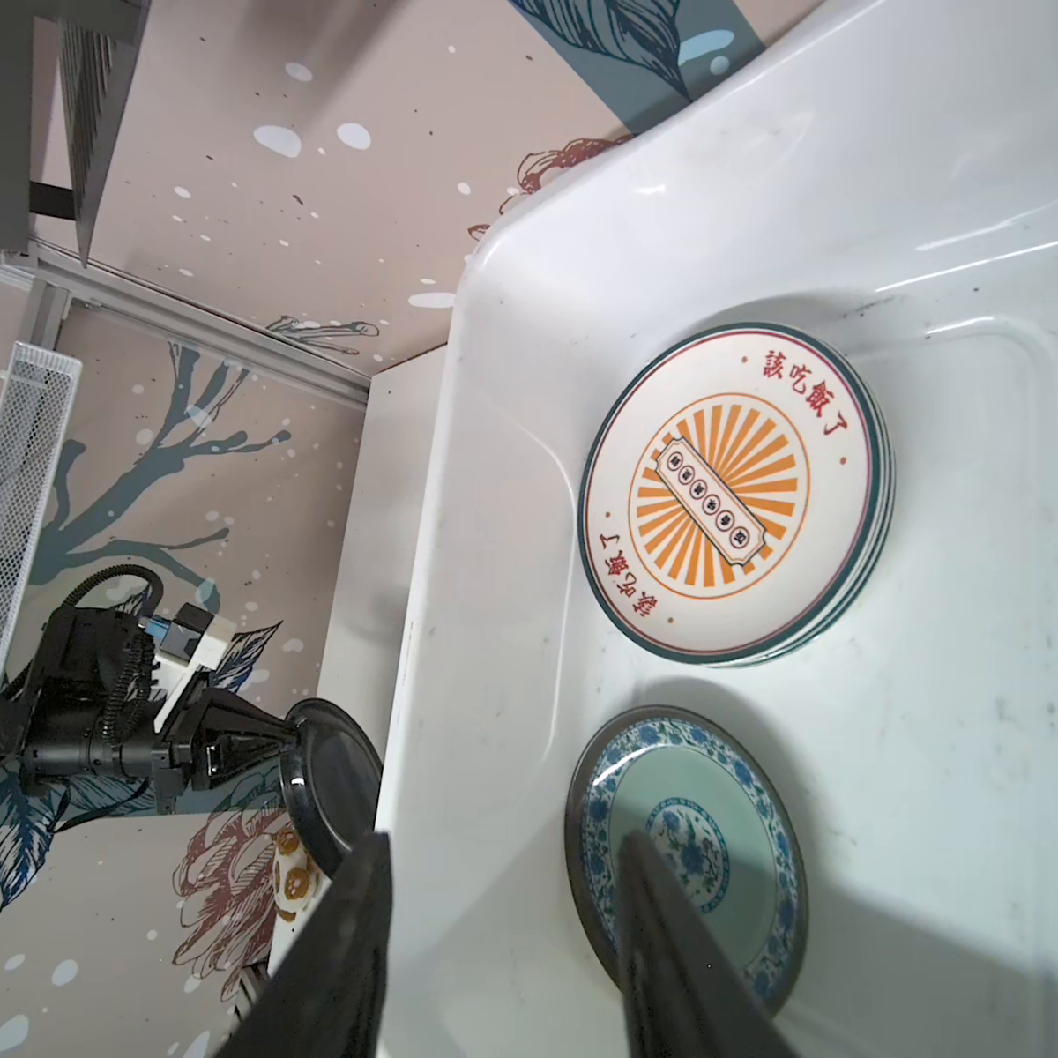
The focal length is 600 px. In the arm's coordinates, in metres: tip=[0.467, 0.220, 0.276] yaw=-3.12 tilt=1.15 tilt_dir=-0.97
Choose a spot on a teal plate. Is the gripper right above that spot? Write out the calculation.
Teal plate: at (666, 777)
Where the gripper would land: (973, 811)
Error right in the picture ≈ -0.146 m
Error up in the picture ≈ 0.014 m
Picture right, in the arm's axes = (cos(yaw), sin(yaw)) = (cos(-3.12), sin(-3.12)) = (-1.000, -0.022)
Picture up, in the arm's axes = (-sin(yaw), cos(yaw)) = (0.022, -1.000)
Move = error right × picture right + error up × picture up = -0.146 × (-1.000, -0.022) + 0.014 × (0.022, -1.000) = (0.146, -0.011) m
Target = tip + move = (0.467, 0.220) + (0.146, -0.011) = (0.613, 0.209) m
Length of the move = √(0.146² + (-0.011)²) = 0.146 m
Lined up (within 0.02 m)? 0.146 ≥ 0.02, so no
